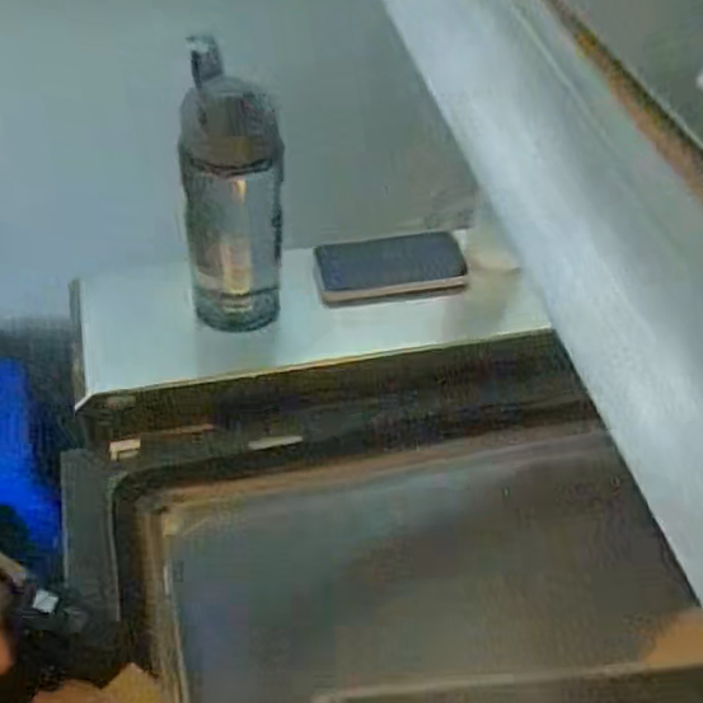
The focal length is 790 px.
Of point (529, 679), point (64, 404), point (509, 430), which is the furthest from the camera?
point (509, 430)

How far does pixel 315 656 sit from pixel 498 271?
0.440 m

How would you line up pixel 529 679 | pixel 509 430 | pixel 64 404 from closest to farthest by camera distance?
pixel 529 679, pixel 64 404, pixel 509 430

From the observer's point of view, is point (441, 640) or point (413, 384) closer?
point (441, 640)

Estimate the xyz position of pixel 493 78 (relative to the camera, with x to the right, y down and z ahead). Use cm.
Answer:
(11.9, -22.8, 67.1)

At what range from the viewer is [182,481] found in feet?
2.401

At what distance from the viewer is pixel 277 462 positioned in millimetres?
763

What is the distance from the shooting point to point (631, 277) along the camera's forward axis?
0.841 meters

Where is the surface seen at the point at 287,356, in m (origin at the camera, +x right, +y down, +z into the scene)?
(-0.068, 0.006, 0.837)

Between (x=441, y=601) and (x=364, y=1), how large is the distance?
508 millimetres

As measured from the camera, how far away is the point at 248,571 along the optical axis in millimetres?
714

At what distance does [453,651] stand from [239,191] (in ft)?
1.452

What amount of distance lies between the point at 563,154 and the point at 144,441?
47.2cm

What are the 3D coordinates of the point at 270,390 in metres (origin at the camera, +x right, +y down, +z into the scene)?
(-0.081, 0.040, 0.779)

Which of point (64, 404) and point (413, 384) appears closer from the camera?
point (64, 404)

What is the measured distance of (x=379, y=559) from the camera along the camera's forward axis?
2.395 feet

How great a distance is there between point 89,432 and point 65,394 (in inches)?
1.66

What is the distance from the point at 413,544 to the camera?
73.4 cm

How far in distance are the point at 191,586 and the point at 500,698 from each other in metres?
0.280

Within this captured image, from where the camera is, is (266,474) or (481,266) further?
(481,266)

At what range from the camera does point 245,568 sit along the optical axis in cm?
71.4

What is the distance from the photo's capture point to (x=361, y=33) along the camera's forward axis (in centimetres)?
67.7

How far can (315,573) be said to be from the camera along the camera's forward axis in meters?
0.722
